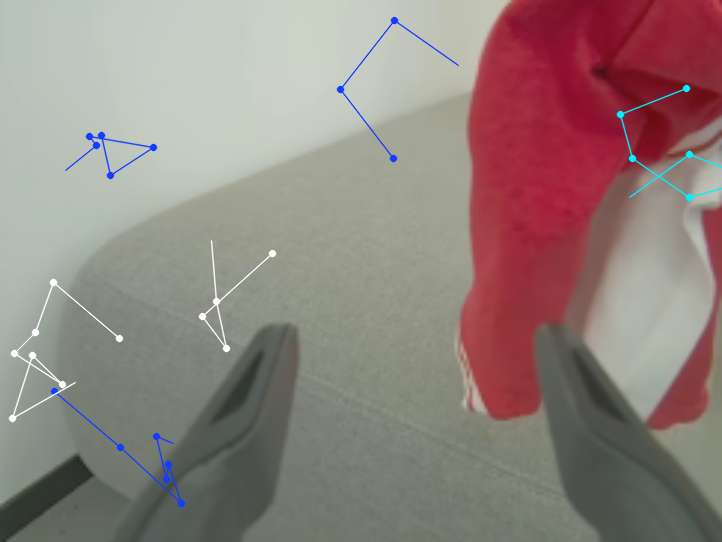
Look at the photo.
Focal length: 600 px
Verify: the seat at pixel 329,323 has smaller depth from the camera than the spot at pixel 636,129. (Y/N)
N
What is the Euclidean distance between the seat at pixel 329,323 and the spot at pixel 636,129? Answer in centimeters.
32.4 centimeters
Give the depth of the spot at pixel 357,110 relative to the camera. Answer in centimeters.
91.1 centimeters
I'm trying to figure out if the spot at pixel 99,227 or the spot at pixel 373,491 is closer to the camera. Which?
the spot at pixel 373,491
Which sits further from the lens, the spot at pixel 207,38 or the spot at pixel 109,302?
the spot at pixel 207,38
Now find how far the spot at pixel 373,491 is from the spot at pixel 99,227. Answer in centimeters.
38.9 centimeters
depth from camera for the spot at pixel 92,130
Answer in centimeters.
57.4 centimeters
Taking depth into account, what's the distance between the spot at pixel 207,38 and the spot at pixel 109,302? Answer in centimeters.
29.7 centimeters
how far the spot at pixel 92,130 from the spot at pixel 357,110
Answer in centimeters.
42.9 centimeters
